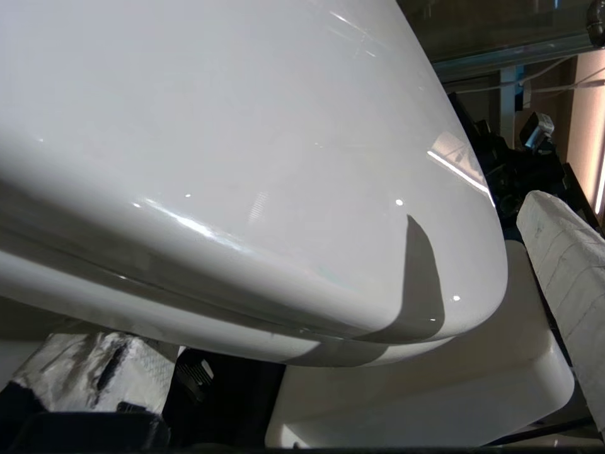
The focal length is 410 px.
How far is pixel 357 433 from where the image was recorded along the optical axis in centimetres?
34.6

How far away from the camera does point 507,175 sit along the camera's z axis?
1.983ft

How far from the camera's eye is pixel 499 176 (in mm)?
610

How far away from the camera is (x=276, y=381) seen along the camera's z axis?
429mm

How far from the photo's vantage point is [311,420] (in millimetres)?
355
